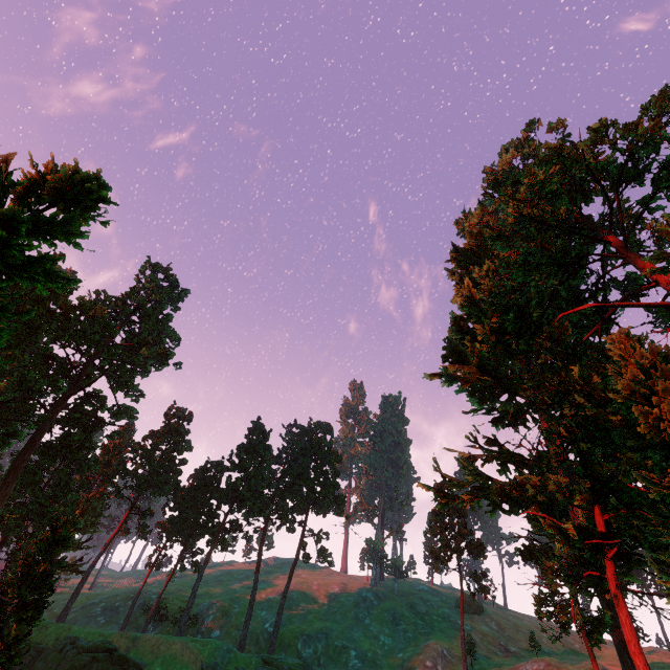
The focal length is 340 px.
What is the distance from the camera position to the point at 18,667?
33000mm

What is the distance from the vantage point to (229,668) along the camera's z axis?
37.7 meters

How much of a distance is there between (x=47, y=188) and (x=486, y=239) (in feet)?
98.9

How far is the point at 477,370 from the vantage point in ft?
117

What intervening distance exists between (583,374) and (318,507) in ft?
153

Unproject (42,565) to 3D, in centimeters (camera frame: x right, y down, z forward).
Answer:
(-2126, 1677, 2434)

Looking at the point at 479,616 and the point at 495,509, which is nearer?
the point at 495,509

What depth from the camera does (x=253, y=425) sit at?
60.4 meters

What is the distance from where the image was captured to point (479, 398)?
118ft

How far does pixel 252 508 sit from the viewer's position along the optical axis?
165 ft

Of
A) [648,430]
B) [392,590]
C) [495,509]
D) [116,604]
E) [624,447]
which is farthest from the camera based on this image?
[392,590]

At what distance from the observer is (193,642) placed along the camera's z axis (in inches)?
1526

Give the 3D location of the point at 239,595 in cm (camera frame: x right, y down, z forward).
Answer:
(-1793, 4871, 6272)

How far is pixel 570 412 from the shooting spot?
20.2m

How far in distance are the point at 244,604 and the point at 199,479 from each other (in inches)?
961

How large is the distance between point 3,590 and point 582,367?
1700 inches

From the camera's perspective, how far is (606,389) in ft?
69.9

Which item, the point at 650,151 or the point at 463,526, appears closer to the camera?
the point at 650,151

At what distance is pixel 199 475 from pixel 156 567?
14.8 m

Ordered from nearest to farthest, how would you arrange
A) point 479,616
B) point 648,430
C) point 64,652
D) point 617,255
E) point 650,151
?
1. point 648,430
2. point 650,151
3. point 617,255
4. point 64,652
5. point 479,616

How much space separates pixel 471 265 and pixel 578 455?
1391 inches

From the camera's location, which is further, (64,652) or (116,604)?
(116,604)

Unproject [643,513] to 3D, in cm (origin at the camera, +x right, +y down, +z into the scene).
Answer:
(1716, 993, 1864)
